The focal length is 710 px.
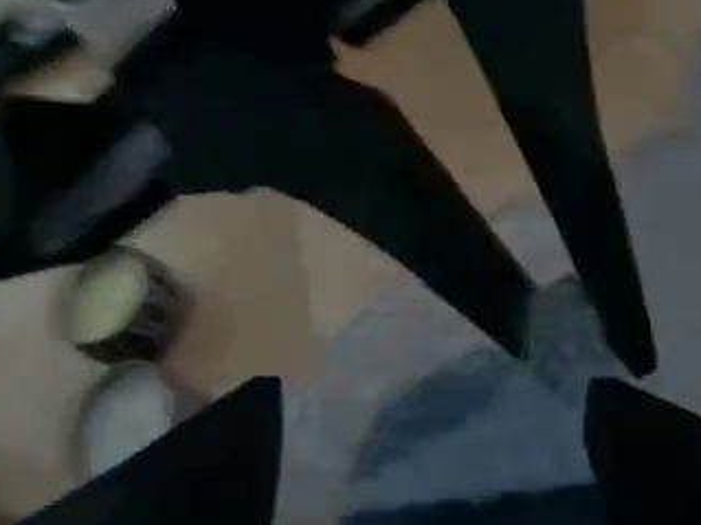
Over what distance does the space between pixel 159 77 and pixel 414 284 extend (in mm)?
220

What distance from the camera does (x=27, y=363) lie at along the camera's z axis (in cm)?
41.3

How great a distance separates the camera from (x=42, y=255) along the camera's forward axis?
0.488 ft

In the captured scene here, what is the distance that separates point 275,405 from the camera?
0.100 m

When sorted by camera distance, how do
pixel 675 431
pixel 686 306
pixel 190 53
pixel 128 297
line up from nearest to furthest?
pixel 675 431
pixel 190 53
pixel 686 306
pixel 128 297

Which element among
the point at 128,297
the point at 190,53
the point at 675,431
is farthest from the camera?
the point at 128,297

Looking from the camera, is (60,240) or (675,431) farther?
(60,240)

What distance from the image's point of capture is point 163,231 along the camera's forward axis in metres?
0.421

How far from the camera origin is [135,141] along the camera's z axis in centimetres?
14.2

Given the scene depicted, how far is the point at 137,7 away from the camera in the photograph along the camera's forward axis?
20.06 inches

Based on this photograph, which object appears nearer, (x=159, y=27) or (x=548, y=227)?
(x=159, y=27)

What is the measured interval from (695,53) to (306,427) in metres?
0.244

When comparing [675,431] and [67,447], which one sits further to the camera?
[67,447]

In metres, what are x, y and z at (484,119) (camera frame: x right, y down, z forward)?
(0.067, -0.071, 0.358)

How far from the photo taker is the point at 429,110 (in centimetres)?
37.8

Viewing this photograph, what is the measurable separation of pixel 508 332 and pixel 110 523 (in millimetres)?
84

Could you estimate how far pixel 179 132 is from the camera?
120 millimetres

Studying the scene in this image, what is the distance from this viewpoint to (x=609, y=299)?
121mm

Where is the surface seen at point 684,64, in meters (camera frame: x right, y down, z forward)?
(0.152, -0.090, 0.321)

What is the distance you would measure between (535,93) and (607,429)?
5.3 cm

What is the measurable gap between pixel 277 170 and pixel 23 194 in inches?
1.80

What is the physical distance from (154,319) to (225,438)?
11.65 inches

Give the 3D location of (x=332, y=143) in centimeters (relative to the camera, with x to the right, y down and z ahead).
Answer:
(-0.3, -2.0, 12.1)
